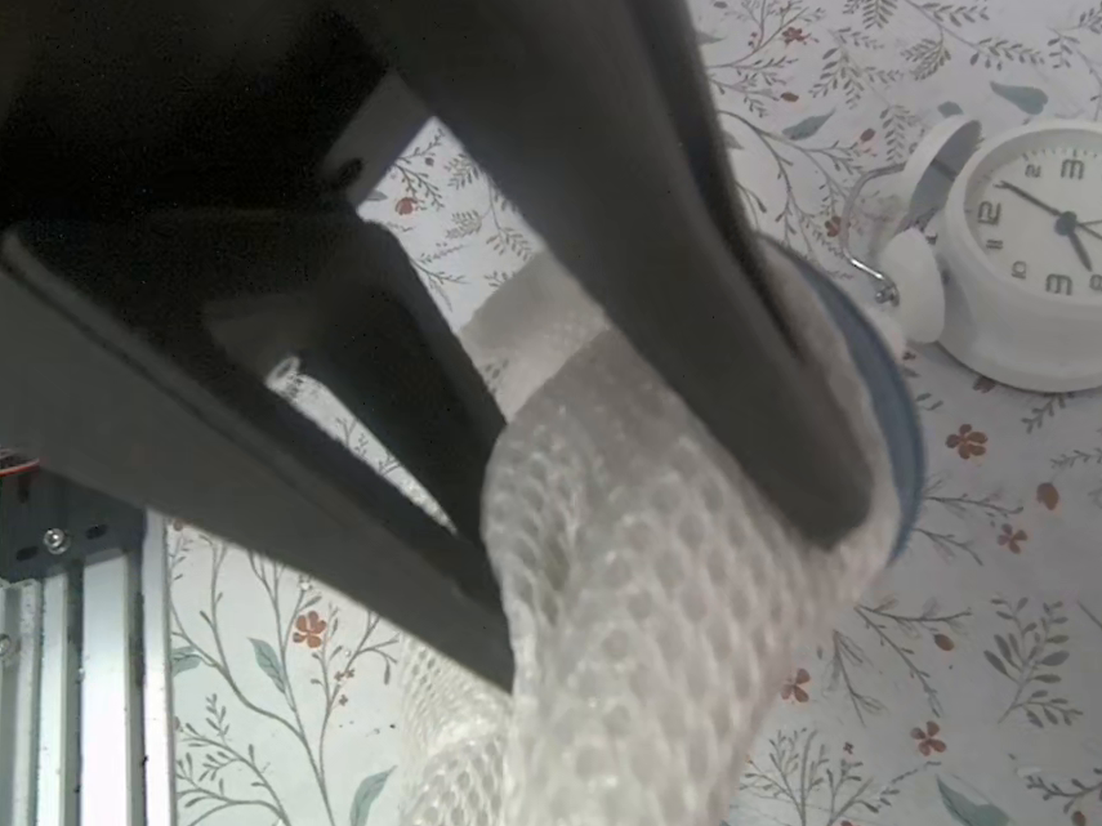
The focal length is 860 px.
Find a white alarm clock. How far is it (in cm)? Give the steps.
Position in the image: (1058, 210)
Endpoints: (1003, 383), (1072, 122)
Size in pixels = sqrt((1072 - 1003)**2 + (383 - 122)**2) = 270 px
Actual size ~ 12.2 cm
Depth = focal length * actual size / size in pixels = 860 * 12.2 / 270 = 38.9 cm
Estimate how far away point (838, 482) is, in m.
0.089
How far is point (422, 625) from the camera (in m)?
0.106
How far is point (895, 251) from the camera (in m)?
0.404
